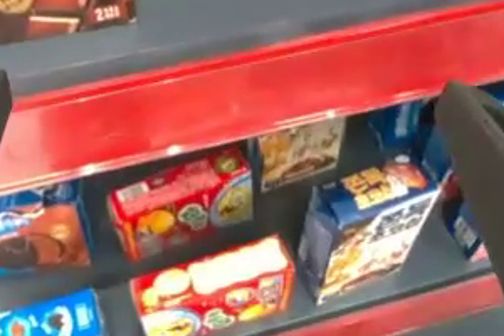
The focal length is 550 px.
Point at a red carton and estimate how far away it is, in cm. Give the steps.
Position in the image: (222, 289)
Edge pixels: (139, 316), (293, 269)
Span in the image = √((293 - 139)² + (316 - 269)²) = 161 px
True span ≈ 14.6 cm
Distance from the camera = focal length × true span / span in the image = 550 × 14.6 / 161 = 49.9 cm
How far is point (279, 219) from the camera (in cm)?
61.9
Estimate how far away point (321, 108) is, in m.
0.251
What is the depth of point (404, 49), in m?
0.245
